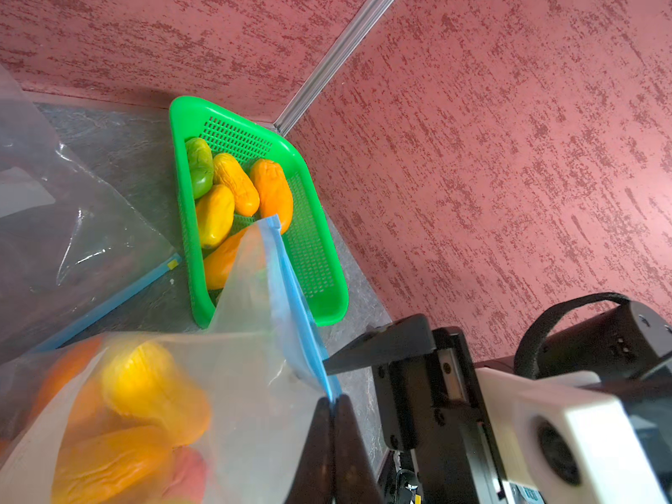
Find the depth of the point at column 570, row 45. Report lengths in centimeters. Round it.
The point at column 570, row 45 sits about 51 centimeters away.
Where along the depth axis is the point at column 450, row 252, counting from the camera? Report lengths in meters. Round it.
0.70 meters from the camera.
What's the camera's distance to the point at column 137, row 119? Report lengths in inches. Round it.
Roughly 19 inches from the viewpoint.
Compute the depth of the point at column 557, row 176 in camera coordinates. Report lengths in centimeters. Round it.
57 centimeters.
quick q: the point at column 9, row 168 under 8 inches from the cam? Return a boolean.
False
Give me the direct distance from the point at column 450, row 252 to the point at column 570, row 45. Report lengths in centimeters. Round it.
Around 42 centimeters.
